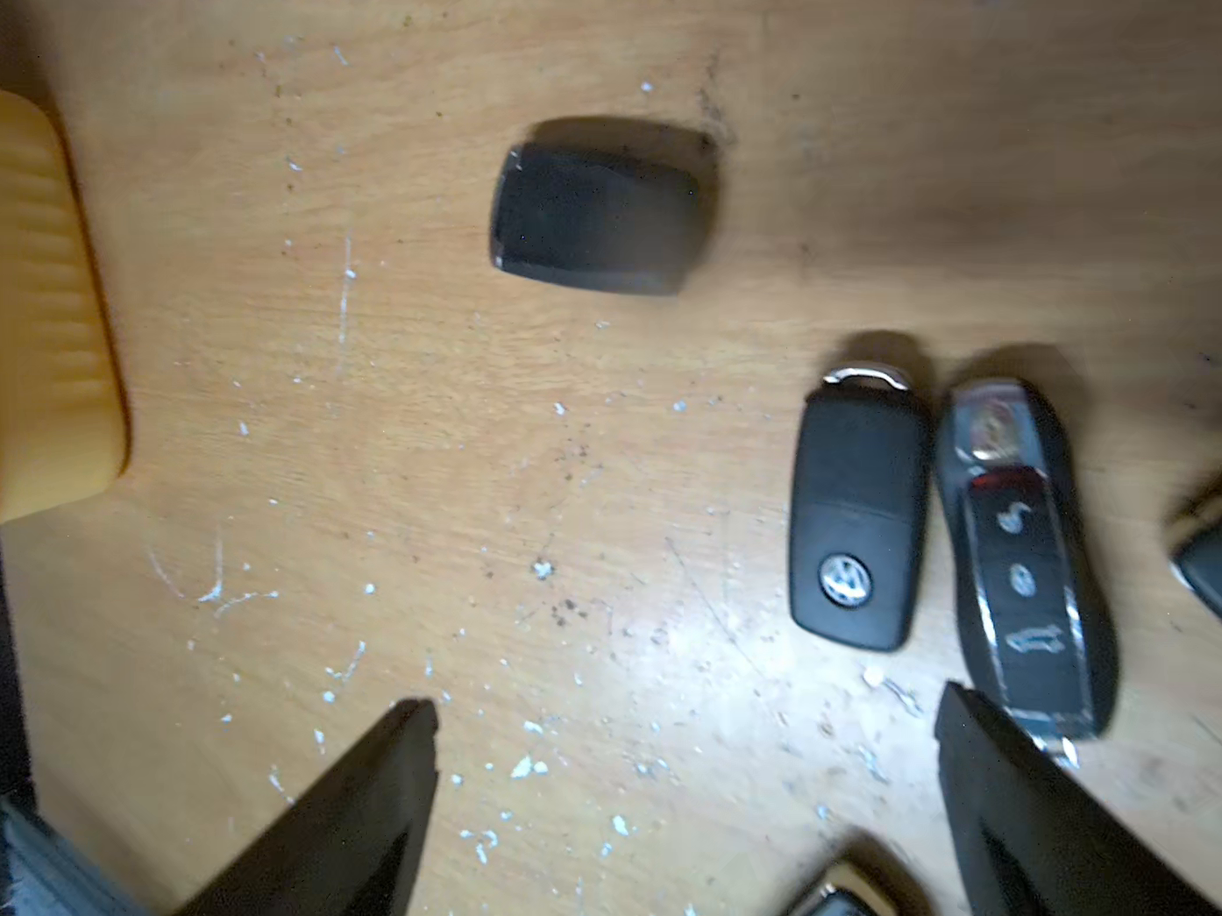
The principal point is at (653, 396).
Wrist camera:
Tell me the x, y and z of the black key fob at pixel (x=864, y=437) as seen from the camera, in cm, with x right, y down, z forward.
4.7, 1.1, 14.4
